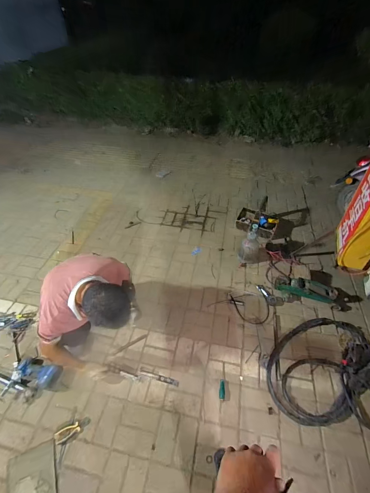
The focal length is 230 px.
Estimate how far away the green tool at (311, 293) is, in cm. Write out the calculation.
Edges: (274, 280), (338, 297)
Actual size across the line of sight ≈ 44.4 cm
Size in pixels = √((338 - 274)² + (297 - 280)²) = 66 px
Depth = focal length × actual size / size in pixels = 230 × 44.4 / 66 = 154.7 cm
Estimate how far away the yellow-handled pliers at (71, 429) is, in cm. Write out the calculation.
Edges: (54, 441), (89, 418)
Actual size across the line of sight ≈ 20.8 cm
Size in pixels = √((89 - 54)² + (441 - 418)²) = 42 px
Depth = focal length × actual size / size in pixels = 230 × 20.8 / 42 = 113.9 cm
